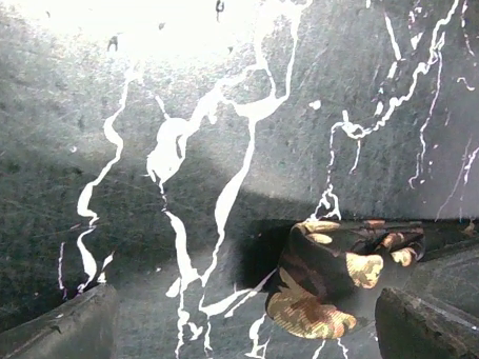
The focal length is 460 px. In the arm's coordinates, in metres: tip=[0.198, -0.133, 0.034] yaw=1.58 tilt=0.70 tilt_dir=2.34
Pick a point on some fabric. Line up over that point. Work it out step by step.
Fabric: pixel (345, 259)
Where the gripper would land: (213, 266)
Error right in the picture ≈ 0.033 m
Error up in the picture ≈ 0.009 m
Picture right, in the arm's axes = (cos(yaw), sin(yaw)) = (cos(1.58), sin(1.58)) = (-0.009, 1.000)
Picture up, in the arm's axes = (-sin(yaw), cos(yaw)) = (-1.000, -0.009)
Move = error right · picture right + error up · picture up = 0.033 · (-0.009, 1.000) + 0.009 · (-1.000, -0.009) = (-0.009, 0.033) m
Goal = tip + move = (0.198, -0.133) + (-0.009, 0.033) = (0.189, -0.100) m
Length of the move = √((-0.009)² + 0.033²) = 0.034 m
Lined up already (within 0.02 m)? 0.034 ≥ 0.02, so no
